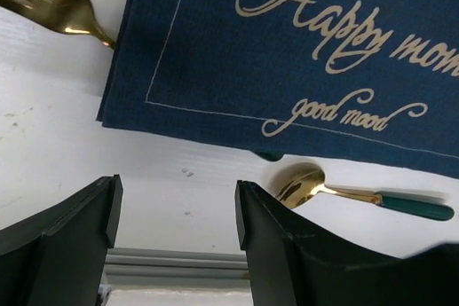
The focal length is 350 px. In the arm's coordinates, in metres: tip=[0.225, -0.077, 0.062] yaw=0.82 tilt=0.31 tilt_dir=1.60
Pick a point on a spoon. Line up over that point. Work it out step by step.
Spoon: at (307, 182)
Where the gripper would land: (161, 130)
Error right in the picture ≈ 0.100 m
Error up in the picture ≈ -0.065 m
Picture right, in the arm's axes = (cos(yaw), sin(yaw)) = (cos(0.82), sin(0.82)) = (0.682, 0.731)
Picture up, in the arm's axes = (-sin(yaw), cos(yaw)) = (-0.731, 0.682)
Move = error right × picture right + error up × picture up = 0.100 × (0.682, 0.731) + (-0.065) × (-0.731, 0.682) = (0.116, 0.029) m
New position = tip + move = (0.225, -0.077) + (0.116, 0.029) = (0.341, -0.048) m
Distance to move = √(0.116² + 0.029²) = 0.120 m
Already lined up (within 0.02 m)? 0.120 ≥ 0.02, so no
